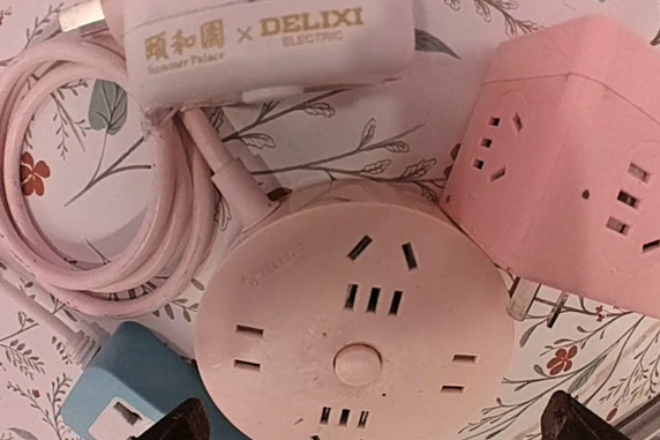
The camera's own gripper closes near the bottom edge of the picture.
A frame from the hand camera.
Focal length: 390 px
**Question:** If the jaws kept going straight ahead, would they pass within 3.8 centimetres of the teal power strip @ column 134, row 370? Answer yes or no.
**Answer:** no

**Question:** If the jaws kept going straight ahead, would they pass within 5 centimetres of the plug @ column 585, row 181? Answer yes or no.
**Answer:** no

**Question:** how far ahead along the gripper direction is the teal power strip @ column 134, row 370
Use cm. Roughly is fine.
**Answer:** That'd be 2 centimetres.

